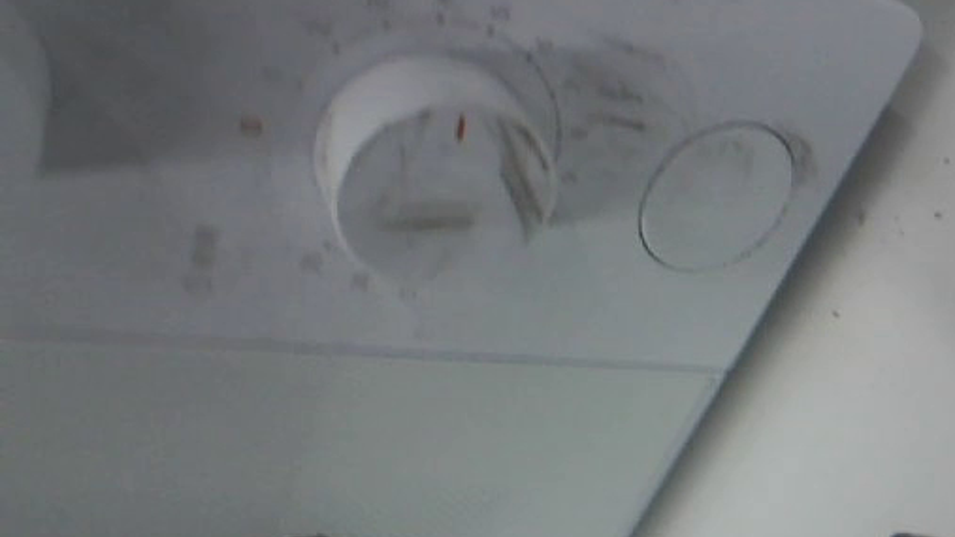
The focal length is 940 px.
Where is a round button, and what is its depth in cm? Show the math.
Location: (716, 195)
Edges: (687, 271), (746, 120)
Span in pixels = sqrt((746 - 687)**2 + (271 - 120)**2) = 162 px
Real span ~ 3.5 cm
Distance = focal length * real span / span in pixels = 940 * 3.5 / 162 = 20.3 cm
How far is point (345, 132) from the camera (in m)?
0.14
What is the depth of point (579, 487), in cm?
24.5
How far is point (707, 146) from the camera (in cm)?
18.4
